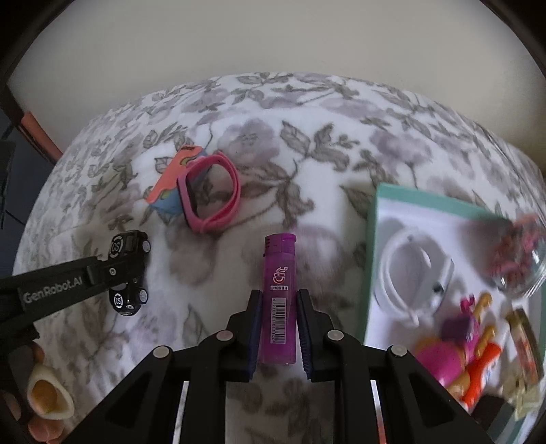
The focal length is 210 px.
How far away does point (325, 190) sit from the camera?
160mm

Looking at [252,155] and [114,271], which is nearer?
[114,271]

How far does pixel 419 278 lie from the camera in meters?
0.122

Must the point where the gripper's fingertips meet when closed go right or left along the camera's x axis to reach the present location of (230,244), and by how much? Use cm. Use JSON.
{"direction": "left", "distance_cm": 3.5}

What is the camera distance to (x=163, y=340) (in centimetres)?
13.1

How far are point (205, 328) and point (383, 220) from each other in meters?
0.149

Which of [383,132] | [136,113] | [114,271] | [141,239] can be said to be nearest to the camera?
[114,271]

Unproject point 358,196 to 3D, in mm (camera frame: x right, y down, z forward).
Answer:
(64, -35, 155)

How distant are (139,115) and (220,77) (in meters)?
0.172

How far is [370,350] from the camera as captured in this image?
0.234ft

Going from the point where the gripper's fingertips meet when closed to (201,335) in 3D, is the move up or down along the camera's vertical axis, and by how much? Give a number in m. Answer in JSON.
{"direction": "down", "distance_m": 0.030}

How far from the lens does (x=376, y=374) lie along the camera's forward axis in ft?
0.207

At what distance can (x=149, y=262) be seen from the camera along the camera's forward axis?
0.518 ft

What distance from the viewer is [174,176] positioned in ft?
0.543

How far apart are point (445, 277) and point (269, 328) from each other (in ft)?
0.347

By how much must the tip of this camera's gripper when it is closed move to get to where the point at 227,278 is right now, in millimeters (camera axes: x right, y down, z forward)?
(-36, -10, 15)

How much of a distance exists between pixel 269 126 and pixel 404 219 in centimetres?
15.8

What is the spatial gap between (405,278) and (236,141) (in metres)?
0.194

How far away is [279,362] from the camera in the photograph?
10.6cm

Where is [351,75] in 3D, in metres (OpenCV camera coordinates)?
(0.116, -0.253, 0.233)

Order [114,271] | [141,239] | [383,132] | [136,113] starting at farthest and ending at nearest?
[136,113] > [383,132] > [141,239] > [114,271]

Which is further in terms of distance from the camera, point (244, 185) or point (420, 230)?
point (244, 185)

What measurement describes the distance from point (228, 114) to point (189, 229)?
6.29 inches

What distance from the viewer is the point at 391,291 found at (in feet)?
0.343

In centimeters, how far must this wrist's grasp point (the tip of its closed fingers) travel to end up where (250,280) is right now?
2.4

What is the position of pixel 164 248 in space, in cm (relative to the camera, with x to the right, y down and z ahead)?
(-9.5, 0.7, 16.1)
